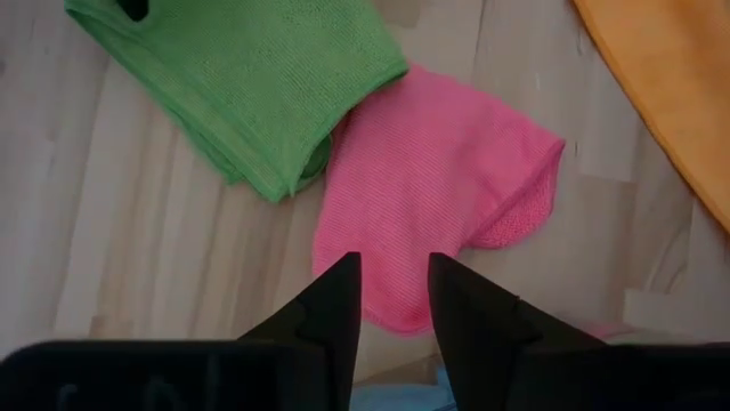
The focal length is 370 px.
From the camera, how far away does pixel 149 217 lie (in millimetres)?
247

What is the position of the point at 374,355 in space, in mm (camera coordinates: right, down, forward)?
(5, 101, 253)

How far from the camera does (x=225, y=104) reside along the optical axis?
240 millimetres

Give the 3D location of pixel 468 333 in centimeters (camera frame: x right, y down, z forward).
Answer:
(2.1, 2.6, 7.7)

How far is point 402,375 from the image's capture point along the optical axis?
25.3 cm

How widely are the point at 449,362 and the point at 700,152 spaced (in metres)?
0.31

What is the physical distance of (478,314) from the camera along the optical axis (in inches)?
2.84

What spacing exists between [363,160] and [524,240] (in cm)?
13.3

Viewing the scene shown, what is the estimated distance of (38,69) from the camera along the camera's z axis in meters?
0.25

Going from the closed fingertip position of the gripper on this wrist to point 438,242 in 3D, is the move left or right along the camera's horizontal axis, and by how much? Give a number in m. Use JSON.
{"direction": "right", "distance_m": 0.033}

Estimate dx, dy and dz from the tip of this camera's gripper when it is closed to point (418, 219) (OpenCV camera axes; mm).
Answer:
(20, -13, 113)

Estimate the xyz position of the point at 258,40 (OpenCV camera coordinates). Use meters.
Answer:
(-0.069, -0.107, 0.233)

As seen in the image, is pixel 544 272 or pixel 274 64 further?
pixel 544 272

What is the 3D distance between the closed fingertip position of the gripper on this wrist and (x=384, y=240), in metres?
0.11

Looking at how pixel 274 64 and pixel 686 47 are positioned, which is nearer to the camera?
pixel 274 64

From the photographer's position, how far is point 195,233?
0.816 feet

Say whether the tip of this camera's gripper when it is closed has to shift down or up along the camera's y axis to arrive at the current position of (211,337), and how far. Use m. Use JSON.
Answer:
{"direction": "down", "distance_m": 0.067}

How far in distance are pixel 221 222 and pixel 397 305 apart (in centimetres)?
13.1

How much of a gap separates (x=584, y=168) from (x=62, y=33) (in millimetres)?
382

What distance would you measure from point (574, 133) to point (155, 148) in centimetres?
30.0

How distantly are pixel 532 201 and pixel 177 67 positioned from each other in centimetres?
25.6

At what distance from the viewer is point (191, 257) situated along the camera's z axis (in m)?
0.25

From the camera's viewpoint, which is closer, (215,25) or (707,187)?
(215,25)

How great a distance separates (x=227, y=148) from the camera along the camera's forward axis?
0.792 ft

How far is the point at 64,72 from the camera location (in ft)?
0.81
